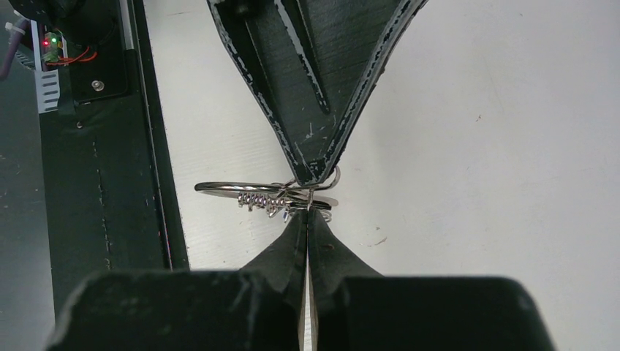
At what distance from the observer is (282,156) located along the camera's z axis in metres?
0.403

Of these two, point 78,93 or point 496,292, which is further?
point 78,93

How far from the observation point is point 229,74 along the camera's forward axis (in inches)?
16.51

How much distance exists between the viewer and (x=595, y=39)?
45.3cm

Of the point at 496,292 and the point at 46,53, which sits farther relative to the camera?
the point at 46,53

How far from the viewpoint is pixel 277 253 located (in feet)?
0.298

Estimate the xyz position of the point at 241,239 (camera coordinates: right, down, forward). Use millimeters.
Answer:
(-83, 74, 382)

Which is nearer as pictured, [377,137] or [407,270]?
[407,270]

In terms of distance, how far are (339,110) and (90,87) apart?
415 millimetres

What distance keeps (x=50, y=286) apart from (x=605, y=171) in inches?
28.04

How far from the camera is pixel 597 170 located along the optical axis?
418mm

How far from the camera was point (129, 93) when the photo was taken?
40.7cm

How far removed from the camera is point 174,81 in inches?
16.31

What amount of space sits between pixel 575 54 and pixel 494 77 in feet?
0.419

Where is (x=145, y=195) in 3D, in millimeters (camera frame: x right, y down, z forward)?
(-203, 21, 387)

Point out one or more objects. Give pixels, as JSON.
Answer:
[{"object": "keyring", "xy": [218, 186]}]

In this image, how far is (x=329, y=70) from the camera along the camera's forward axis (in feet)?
0.378

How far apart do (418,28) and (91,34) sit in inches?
17.01
